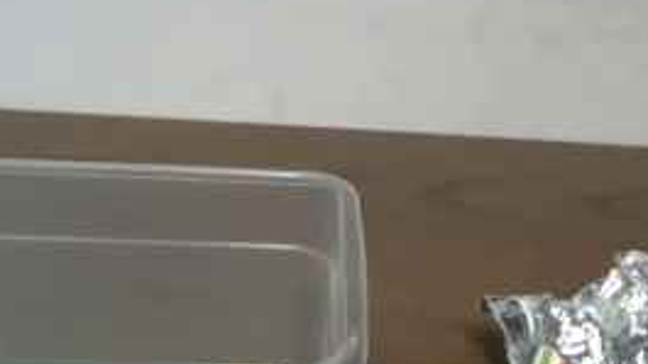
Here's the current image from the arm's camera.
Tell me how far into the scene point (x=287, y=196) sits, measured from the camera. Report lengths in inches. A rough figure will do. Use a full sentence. Seen from the camera, point (x=287, y=196) lies at a depth of 13 in.
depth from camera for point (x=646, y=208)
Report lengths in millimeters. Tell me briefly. Point (x=646, y=208) sits 518 mm from the camera.
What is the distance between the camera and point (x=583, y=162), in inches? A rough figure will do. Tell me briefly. Point (x=583, y=162) sits 23 in from the camera.
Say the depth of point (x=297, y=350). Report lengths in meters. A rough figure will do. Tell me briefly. The camera sees point (x=297, y=350) at a depth of 0.36 m.
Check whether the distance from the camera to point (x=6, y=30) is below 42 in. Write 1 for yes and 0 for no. 1
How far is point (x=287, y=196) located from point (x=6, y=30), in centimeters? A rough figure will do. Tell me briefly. Straight-line distance, point (x=287, y=196) to point (x=6, y=30): 37 cm.
